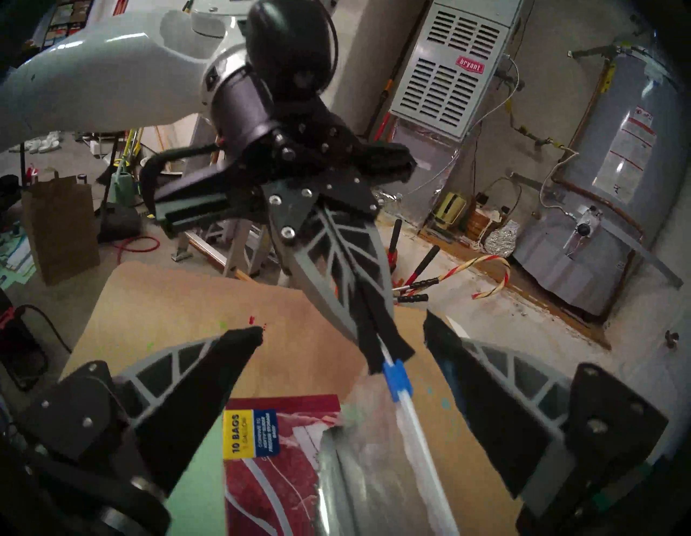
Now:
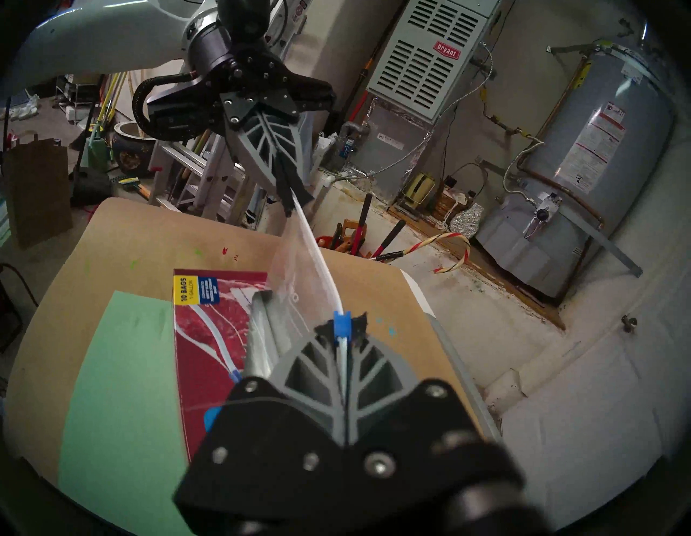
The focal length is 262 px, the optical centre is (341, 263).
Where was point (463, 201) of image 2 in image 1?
[498, 219]
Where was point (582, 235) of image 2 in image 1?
[624, 248]
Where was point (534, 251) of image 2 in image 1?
[577, 268]
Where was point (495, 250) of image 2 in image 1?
[536, 269]
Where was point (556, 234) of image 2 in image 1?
[598, 249]
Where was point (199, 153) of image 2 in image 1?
hidden
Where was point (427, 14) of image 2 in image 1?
[446, 29]
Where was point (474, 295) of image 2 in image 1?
[517, 320]
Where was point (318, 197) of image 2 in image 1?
hidden
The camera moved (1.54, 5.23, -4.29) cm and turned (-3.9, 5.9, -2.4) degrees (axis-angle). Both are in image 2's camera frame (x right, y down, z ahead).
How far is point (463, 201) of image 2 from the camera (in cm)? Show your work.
In image 1: (498, 219)
Lens distortion: small
Corrected for the turn = (498, 219) rotated by (3.9, -5.9, 2.4) degrees = (467, 209)
Disparity in y = 209 − 201 = 8 px, too small to triangulate
Depth ≈ 144.3 cm
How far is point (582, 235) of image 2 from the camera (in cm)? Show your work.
In image 1: (624, 248)
Lens distortion: too large to triangulate
Depth ≈ 107.9 cm
